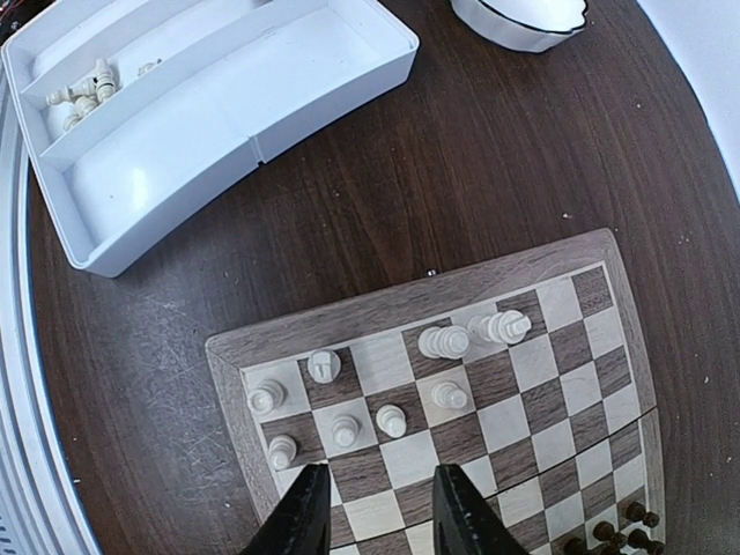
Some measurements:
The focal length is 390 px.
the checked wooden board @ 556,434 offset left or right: Right 11.5 centimeters.
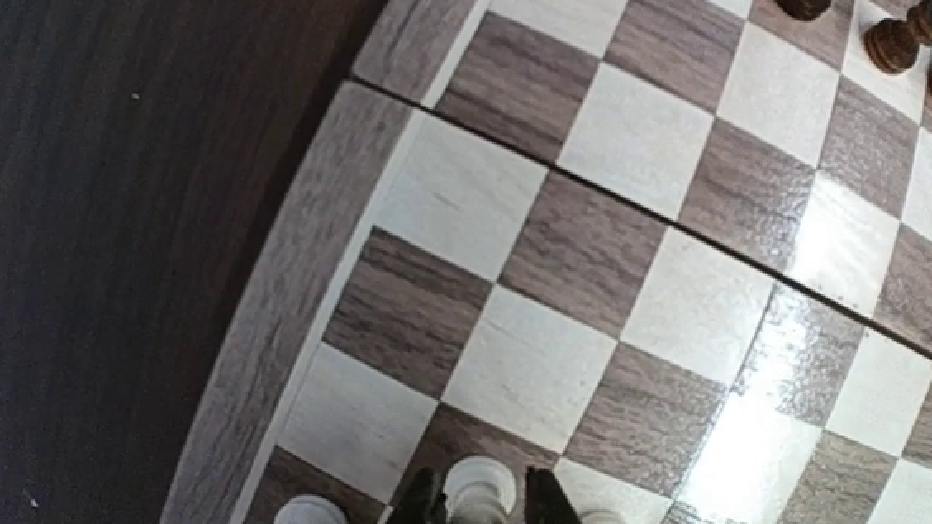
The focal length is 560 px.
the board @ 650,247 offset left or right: Right 3.7 centimeters.
